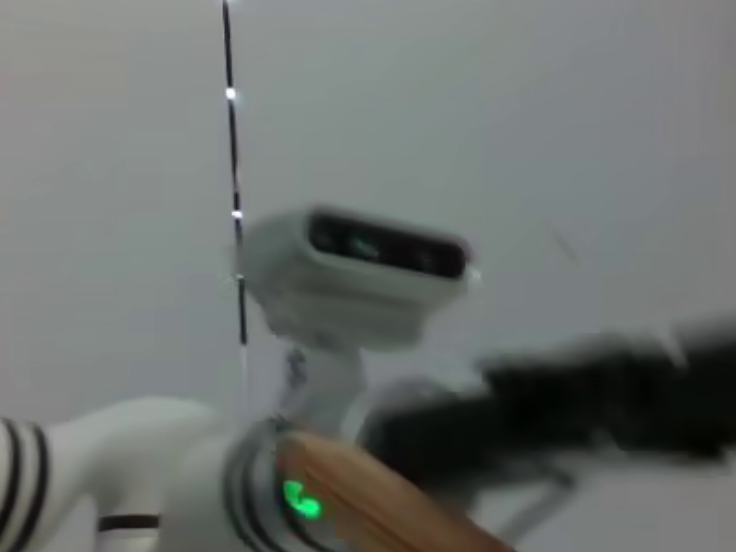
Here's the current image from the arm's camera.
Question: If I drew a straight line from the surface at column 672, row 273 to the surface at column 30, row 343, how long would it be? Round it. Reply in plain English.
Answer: roughly 46 cm

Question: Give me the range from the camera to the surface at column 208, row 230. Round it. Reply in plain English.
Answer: I'd say 79 cm.

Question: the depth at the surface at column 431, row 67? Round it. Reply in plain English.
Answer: The depth is 83 cm.

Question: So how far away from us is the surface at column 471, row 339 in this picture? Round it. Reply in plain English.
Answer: 80 cm from the camera.

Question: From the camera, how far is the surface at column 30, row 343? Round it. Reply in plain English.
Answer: Its depth is about 76 cm.

